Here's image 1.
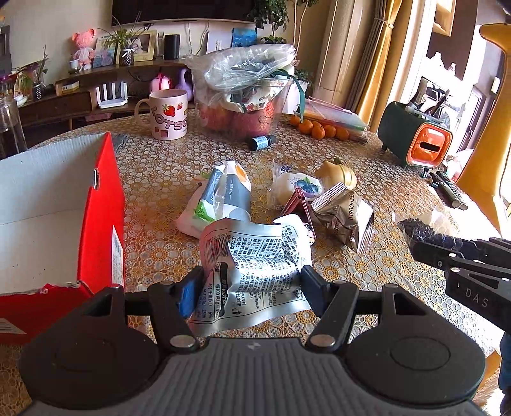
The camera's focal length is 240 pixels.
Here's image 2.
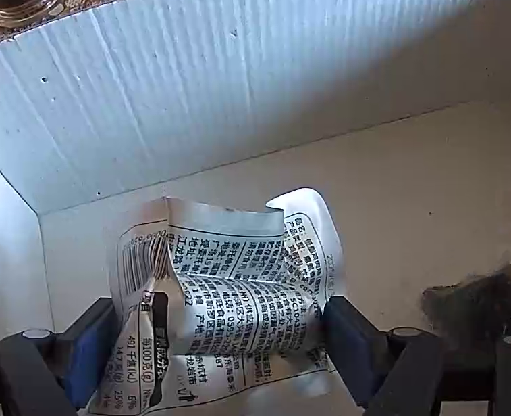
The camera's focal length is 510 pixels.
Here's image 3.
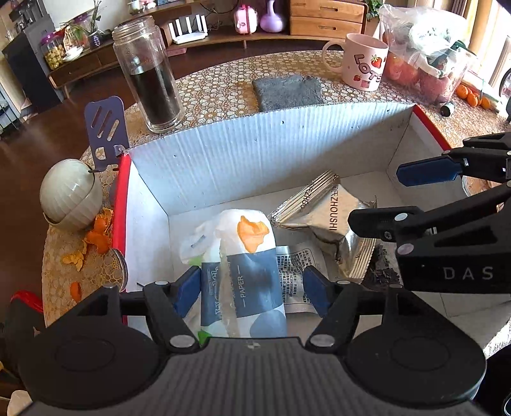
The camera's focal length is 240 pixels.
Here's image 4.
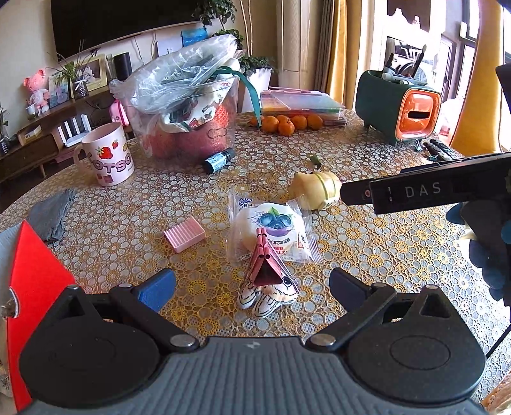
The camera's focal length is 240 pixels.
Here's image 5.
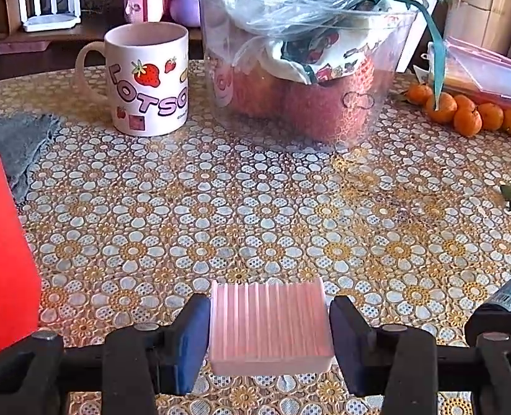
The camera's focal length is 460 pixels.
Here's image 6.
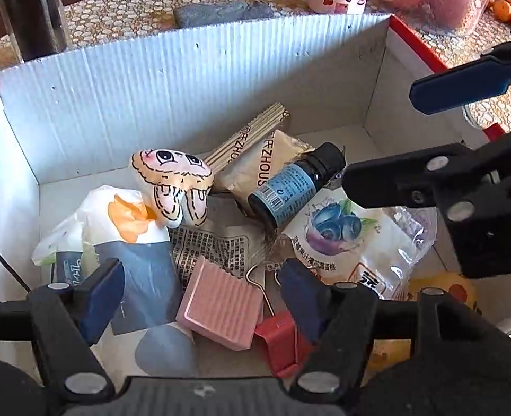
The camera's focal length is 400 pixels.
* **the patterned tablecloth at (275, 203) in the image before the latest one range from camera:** 15 in
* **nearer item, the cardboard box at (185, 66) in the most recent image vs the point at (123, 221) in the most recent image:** The point at (123, 221) in the most recent image
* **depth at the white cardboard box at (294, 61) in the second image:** 7 in
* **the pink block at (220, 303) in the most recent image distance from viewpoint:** 8 in
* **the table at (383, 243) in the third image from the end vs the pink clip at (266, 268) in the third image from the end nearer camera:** The pink clip
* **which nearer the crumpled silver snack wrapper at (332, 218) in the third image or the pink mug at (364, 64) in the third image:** The crumpled silver snack wrapper
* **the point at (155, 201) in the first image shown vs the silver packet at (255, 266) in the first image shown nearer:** The silver packet at (255, 266) in the first image shown
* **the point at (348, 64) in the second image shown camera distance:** 8 in
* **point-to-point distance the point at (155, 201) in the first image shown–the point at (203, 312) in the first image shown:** 9 in
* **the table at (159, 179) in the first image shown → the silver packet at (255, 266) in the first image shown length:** 11 in
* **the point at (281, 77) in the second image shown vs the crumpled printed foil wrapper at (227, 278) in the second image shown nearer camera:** The crumpled printed foil wrapper at (227, 278) in the second image shown
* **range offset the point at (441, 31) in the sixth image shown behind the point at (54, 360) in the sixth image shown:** 16 in
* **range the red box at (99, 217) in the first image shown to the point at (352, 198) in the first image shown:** 11 in
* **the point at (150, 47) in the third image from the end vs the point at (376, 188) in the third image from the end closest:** The point at (376, 188) in the third image from the end
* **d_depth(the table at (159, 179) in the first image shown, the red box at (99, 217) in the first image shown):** 7 in
